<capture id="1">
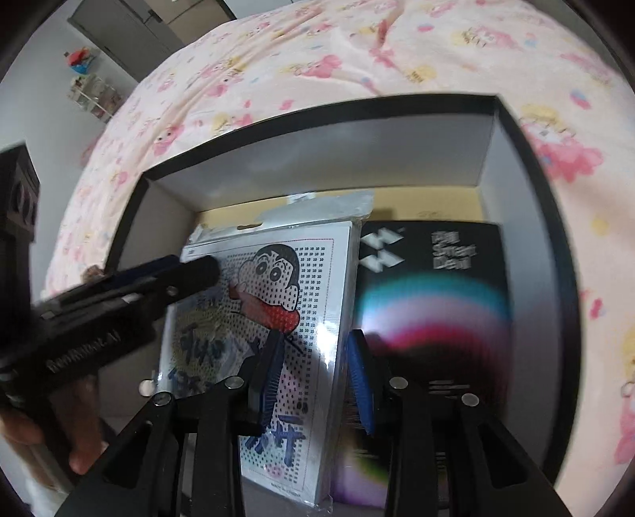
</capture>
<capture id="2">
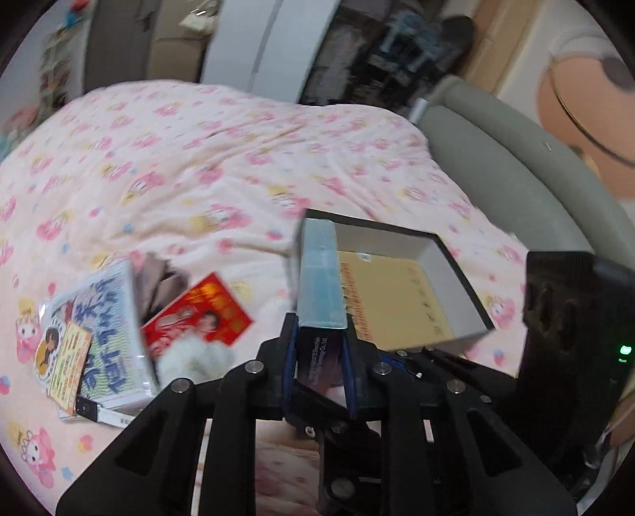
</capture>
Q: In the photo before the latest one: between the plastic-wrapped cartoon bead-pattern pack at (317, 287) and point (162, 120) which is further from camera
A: point (162, 120)
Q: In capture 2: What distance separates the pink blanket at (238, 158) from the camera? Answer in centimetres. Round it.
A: 55
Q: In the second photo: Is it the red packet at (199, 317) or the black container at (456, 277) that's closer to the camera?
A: red packet
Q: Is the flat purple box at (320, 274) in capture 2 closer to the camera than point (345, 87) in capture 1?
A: Yes
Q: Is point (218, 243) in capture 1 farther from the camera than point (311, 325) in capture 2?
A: Yes
